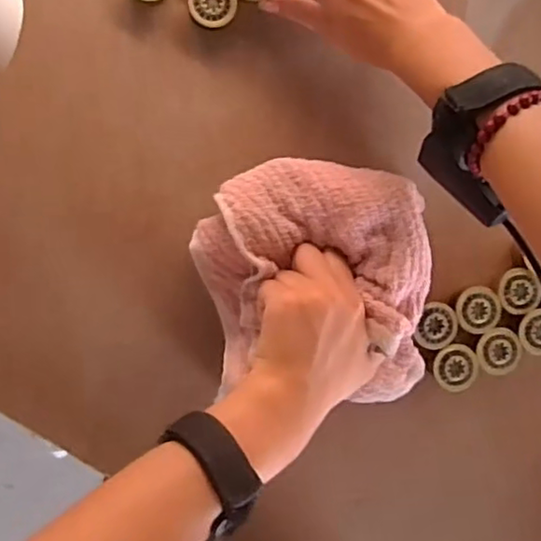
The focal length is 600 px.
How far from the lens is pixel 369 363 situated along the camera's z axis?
1.375 ft

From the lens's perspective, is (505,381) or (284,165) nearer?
(284,165)

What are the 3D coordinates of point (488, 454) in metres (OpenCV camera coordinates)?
(0.163, 0.135, 0.495)

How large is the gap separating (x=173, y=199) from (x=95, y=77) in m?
0.102

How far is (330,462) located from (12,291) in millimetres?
276

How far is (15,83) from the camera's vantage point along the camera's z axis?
0.396 m

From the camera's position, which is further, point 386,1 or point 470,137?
point 386,1

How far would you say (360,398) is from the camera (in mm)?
432

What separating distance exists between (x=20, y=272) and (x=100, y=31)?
0.596ft

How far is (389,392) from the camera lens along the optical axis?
1.465 feet

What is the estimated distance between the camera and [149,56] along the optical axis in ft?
1.342

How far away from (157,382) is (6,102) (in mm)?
230

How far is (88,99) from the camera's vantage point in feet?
1.331

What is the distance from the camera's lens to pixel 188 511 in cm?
33.2

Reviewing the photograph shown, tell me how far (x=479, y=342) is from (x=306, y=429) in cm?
17.5

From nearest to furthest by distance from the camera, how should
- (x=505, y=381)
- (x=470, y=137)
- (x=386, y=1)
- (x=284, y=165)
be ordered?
1. (x=470, y=137)
2. (x=386, y=1)
3. (x=284, y=165)
4. (x=505, y=381)

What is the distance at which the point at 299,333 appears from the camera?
376 mm

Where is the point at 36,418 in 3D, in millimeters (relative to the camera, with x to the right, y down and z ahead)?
(-169, 104, 441)

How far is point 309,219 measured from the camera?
41.0cm

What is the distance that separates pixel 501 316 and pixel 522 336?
19 millimetres

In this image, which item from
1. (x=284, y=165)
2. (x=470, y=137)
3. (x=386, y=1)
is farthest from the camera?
(x=284, y=165)

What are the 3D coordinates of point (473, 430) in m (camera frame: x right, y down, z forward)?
(0.153, 0.118, 0.494)

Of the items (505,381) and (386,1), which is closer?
(386,1)
